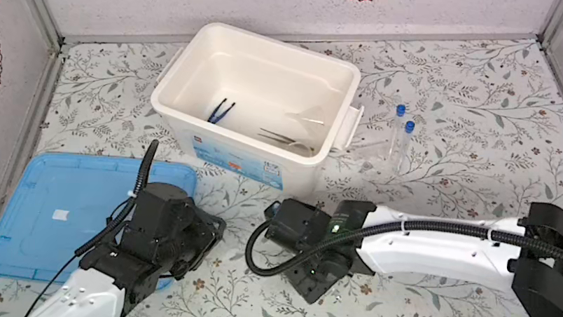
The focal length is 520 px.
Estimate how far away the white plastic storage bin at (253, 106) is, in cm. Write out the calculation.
Physical span ≈ 35.8 cm
Opposite edges: (159, 72), (347, 140)
Apparent span = √((347 − 159)² + (140 − 72)²) = 200 px
Distance from the camera = focal length × physical span ÷ apparent span = 520 × 35.8 ÷ 200 = 93.1 cm
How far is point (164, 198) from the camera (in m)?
0.669
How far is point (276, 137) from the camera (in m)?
1.052
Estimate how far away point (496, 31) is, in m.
1.282
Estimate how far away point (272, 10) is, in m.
1.235
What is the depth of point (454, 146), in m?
1.052
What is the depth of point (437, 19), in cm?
126.4
